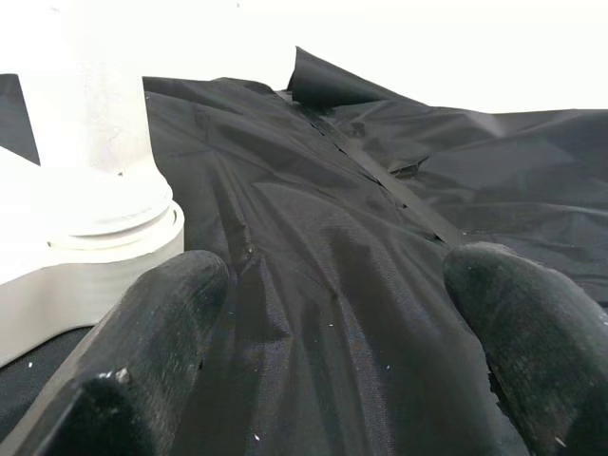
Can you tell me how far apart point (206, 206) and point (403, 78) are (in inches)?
17.28

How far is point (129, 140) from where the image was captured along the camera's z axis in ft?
0.455

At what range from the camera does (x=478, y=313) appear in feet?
0.286

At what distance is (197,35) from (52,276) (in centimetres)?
44.6

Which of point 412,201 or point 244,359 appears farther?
point 412,201

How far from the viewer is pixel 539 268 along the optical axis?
0.251ft

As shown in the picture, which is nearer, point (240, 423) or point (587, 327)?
point (587, 327)

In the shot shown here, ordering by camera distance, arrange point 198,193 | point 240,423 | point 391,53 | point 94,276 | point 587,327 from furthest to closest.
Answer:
1. point 391,53
2. point 198,193
3. point 94,276
4. point 240,423
5. point 587,327

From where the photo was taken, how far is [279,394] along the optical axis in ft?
0.364

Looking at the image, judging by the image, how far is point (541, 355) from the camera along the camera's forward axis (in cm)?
6.6

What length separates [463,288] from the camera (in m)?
0.094

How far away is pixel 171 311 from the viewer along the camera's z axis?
0.068 m

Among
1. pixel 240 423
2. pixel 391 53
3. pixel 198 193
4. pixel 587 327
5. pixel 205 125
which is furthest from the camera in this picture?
pixel 391 53

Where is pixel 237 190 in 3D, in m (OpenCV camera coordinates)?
(-0.042, -0.019, 0.234)

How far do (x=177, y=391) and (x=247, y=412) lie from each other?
0.041 m

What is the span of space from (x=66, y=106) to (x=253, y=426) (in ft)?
0.366

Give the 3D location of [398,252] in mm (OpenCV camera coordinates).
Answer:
(42, 14, 175)

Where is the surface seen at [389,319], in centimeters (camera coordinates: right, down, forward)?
(2.9, 3.5, 13.5)

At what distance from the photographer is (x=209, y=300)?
0.087m

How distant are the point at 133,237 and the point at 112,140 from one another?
0.037 metres

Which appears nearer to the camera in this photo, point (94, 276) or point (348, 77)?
point (94, 276)

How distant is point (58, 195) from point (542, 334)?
0.500 feet

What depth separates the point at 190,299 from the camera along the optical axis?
0.247ft
